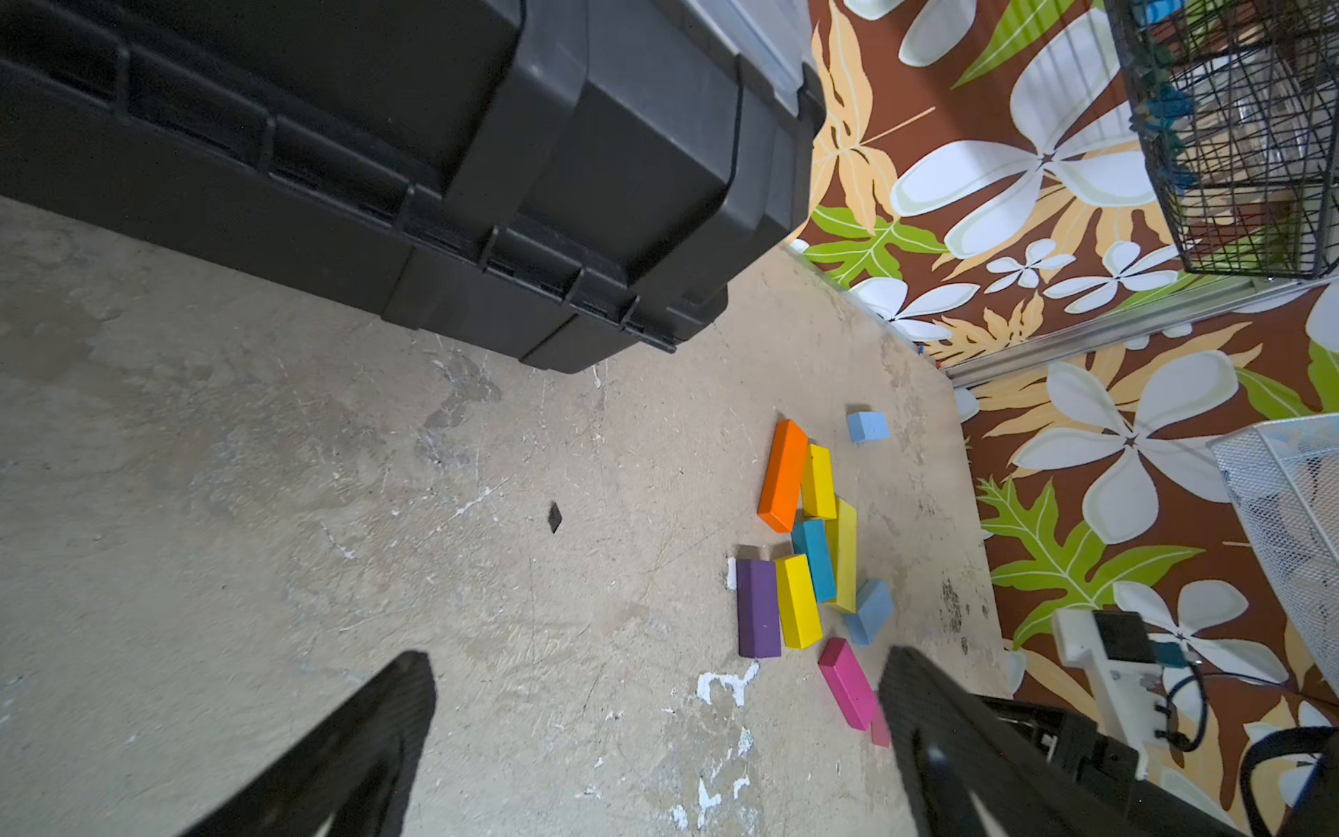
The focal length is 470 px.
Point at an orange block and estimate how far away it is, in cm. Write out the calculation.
Location: (788, 460)
Edges: (773, 529), (796, 424)
Span in pixels = √((796 − 773)² + (529 − 424)²) = 107 px
True span ≈ 9.1 cm
Depth = focal length × true span ÷ span in pixels = 470 × 9.1 ÷ 107 = 40.0 cm
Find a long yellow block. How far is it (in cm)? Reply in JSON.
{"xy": [839, 527], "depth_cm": 42.3}
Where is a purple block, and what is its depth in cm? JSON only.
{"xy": [755, 573], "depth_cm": 33.6}
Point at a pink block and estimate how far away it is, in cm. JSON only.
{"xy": [839, 664], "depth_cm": 37.3}
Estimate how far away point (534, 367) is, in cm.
27.6
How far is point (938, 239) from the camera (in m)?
0.561
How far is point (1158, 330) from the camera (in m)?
0.657
